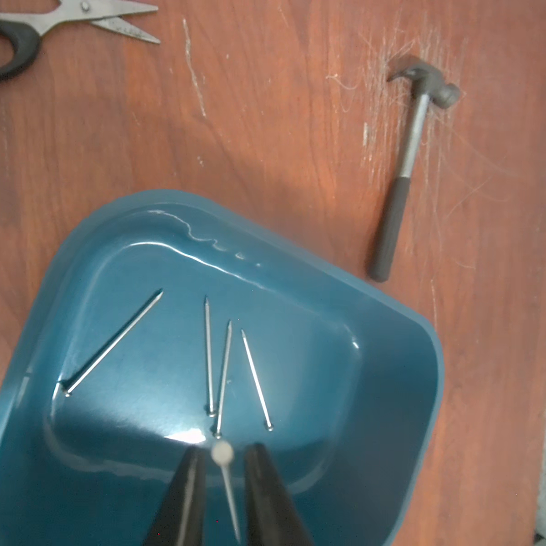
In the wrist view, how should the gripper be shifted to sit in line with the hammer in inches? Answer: Slide 6.5 inches to the right and 4.1 inches up.
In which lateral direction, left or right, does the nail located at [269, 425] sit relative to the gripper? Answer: Going by the photo, right.
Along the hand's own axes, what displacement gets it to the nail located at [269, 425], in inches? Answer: Measured from the fingertips in the tool frame, the nail located at [269, 425] lies 1.1 inches to the right, 4.2 inches down and 3.6 inches forward.
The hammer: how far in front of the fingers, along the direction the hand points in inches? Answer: Estimated 8.9 inches.
